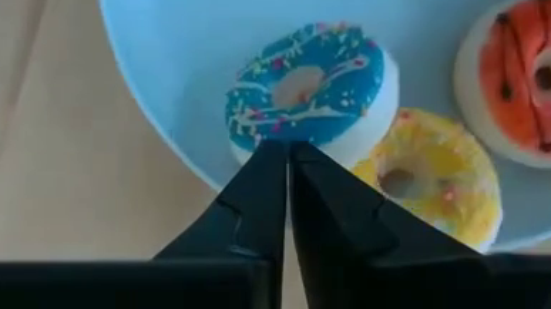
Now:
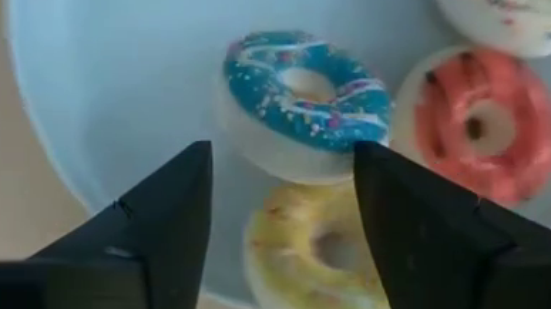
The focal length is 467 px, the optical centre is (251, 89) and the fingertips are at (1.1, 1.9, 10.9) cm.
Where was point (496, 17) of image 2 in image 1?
out of view
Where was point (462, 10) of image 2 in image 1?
out of view
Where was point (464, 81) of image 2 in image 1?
[540, 25]
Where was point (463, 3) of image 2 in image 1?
out of view
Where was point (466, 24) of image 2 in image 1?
out of view
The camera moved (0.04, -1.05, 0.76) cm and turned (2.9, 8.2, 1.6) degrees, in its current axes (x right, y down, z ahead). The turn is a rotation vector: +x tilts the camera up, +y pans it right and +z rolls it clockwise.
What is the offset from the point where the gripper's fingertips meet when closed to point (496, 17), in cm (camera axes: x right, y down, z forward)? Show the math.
In image 1: out of view, so can't triangulate
Estimated depth: about 12.7 cm
Right of the camera = (x - centre x) * depth / focal length = (496 - 251) * 12.7 / 467 = 6.7 cm
Down from the camera = (y - centre y) * depth / focal length = (17 - 89) * 12.7 / 467 = -2.0 cm
Offset = (right, down, depth) - fingertips = (6.7, -2.0, 12.7) - (1.1, 1.9, 10.9) = (5.6, -3.9, 1.8) cm
Between the fingers? no
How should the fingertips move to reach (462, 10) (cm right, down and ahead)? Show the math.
In image 1: out of view, so can't triangulate
Estimated depth: about 13.2 cm
Right of the camera = (x - centre x) * depth / focal length = (462 - 251) * 13.2 / 467 = 6.0 cm
Down from the camera = (y - centre y) * depth / focal length = (10 - 89) * 13.2 / 467 = -2.2 cm
Offset = (right, down, depth) - fingertips = (6.0, -2.2, 13.2) - (1.1, 1.9, 10.9) = (4.9, -4.1, 2.3) cm
Between the fingers? no
